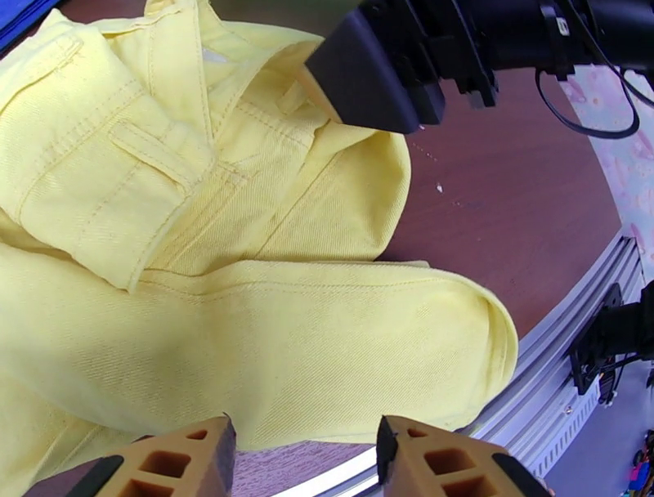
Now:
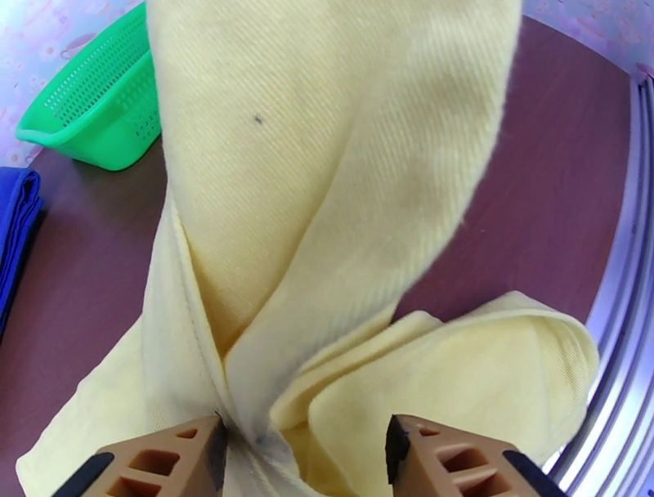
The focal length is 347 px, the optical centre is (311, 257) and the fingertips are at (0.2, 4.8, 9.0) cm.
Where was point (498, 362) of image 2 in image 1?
[458, 333]
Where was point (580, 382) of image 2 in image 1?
[493, 386]
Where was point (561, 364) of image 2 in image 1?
[486, 366]
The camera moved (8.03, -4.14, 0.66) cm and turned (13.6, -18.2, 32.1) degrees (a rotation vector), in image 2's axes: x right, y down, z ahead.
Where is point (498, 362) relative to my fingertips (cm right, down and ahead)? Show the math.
Same point in image 1: (458, 333)
Lens distortion: small
Without the rotation = (458, 333) rotated by (-13.6, 18.2, -32.1) degrees = (677, 293)
Shift in x = 677 - 498 = 179 px
Pixels from centre = 677 - 311 = 366 px
Depth = (focal length · move right - pixels from centre · move ahead) / shift = (347 · 8.03 - 366 · 0.66) / 179 = (2786.41 - 241.56) / 179 = 2544.85 / 179 = 14.2 cm
Right of the camera ≈ 9.0 cm
Down from the camera ≈ 5.0 cm
Offset = (right, down, depth) - fingertips = (9.0, 5.0, 14.2) - (0.2, 4.8, 9.0) = (8.8, 0.2, 5.2) cm
Between the fingers? no
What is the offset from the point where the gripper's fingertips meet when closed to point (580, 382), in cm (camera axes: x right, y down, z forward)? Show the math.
Same point in image 1: (493, 386)
Lens distortion: too large to triangulate
Estimated depth ≈ 13.5 cm
Right of the camera ≈ 15.2 cm
Down from the camera ≈ 7.0 cm
Offset = (right, down, depth) - fingertips = (15.2, 7.0, 13.5) - (0.2, 4.8, 9.0) = (15.0, 2.2, 4.5) cm
Between the fingers? no
